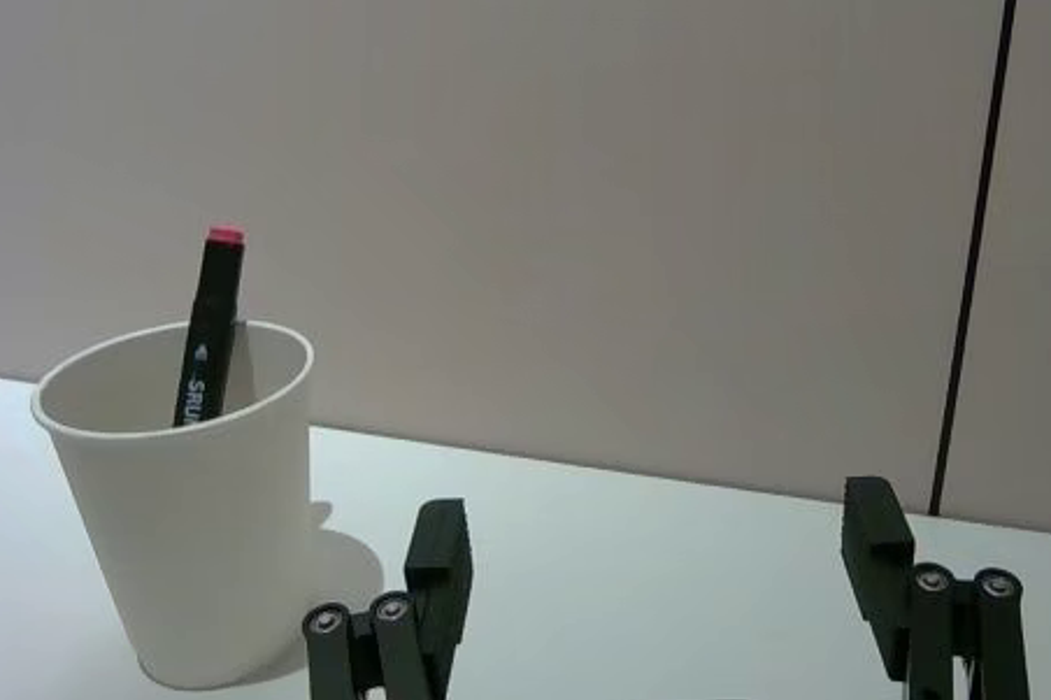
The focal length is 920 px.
The length of the plain white cup at (x=198, y=508) is what? [cm]
Answer: Looks like 13.1 cm.
